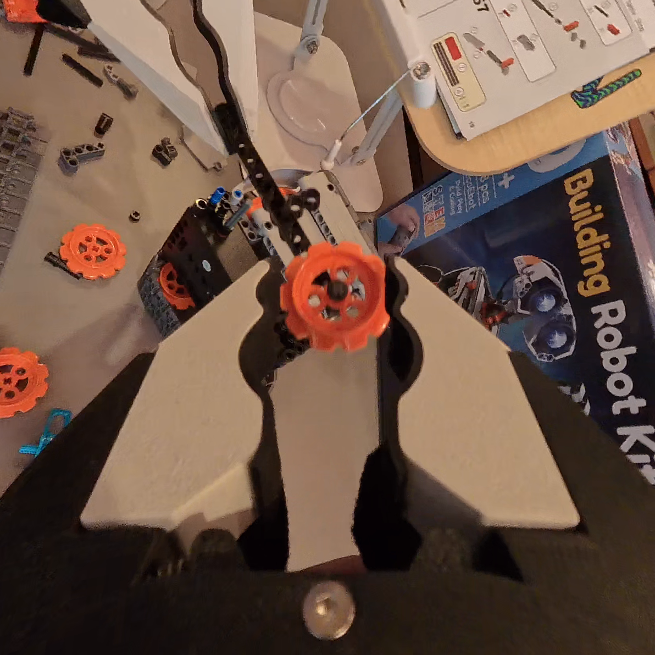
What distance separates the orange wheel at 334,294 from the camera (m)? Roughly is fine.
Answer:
Approximately 0.15 meters.
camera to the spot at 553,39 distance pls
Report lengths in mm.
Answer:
Around 276 millimeters.
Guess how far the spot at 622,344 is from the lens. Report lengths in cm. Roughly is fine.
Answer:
That's 26 centimeters.
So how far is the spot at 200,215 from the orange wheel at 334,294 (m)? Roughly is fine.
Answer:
About 0.14 meters apart.
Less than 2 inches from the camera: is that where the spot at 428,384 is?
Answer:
No.
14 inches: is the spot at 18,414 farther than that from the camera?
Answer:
No.
